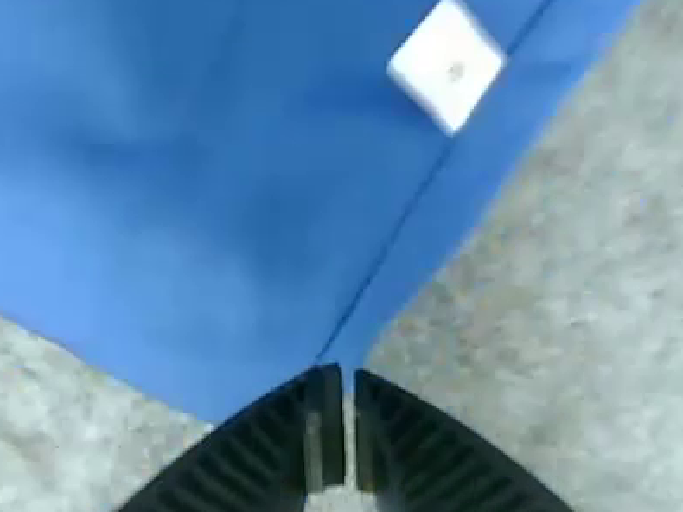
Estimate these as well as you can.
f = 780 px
[INFO] 3D distance between the spot at (550, 61) and the blue shirt seen at (185, 99): 6.7 centimetres
[INFO] the blue shirt seen at (185, 99) camera range: 14.8 centimetres
[INFO] range the spot at (441, 360) to the spot at (625, 199): 5.7 centimetres
[INFO] lens-to-spot at (550, 61) distance: 13.8 centimetres
